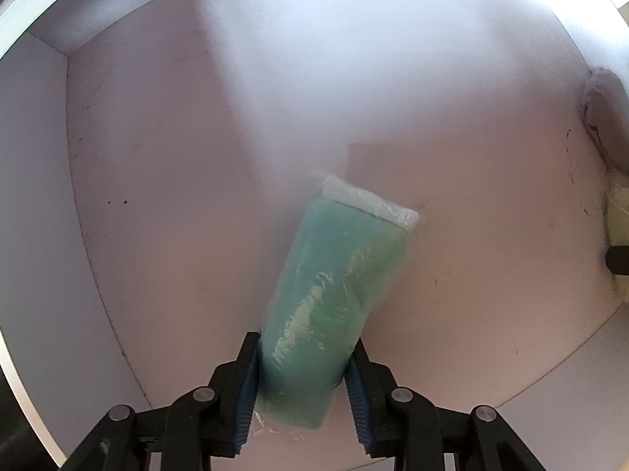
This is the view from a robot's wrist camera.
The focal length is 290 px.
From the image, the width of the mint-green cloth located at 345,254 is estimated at 1.4 inches.
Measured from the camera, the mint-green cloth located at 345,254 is 3.8 inches away.
